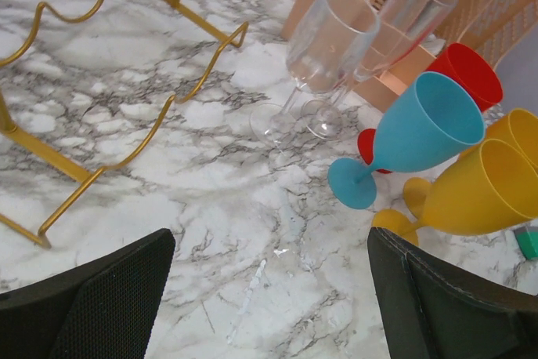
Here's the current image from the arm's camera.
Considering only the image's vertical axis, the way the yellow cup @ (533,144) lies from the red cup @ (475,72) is down.
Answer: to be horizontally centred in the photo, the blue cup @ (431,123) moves left.
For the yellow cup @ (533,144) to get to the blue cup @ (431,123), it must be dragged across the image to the left.
